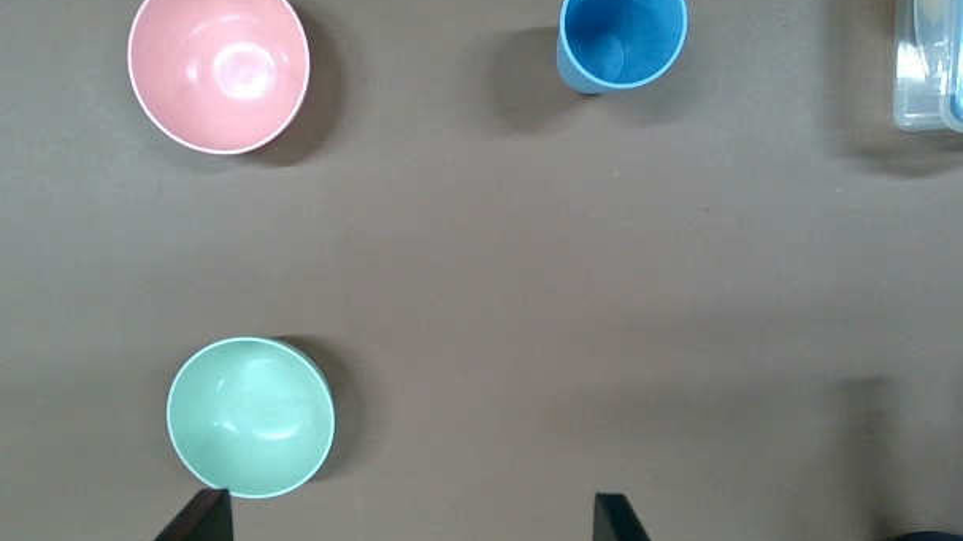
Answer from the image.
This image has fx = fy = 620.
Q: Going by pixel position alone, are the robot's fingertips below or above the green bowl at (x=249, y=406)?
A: In the image, the robot's fingertips are below the green bowl at (x=249, y=406).
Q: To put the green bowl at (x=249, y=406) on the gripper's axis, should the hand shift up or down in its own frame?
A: You'd move down.
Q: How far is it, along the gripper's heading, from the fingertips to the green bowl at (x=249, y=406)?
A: Roughly 14.5 in ahead of the tips.
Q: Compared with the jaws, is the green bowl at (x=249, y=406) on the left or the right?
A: Left, I think.
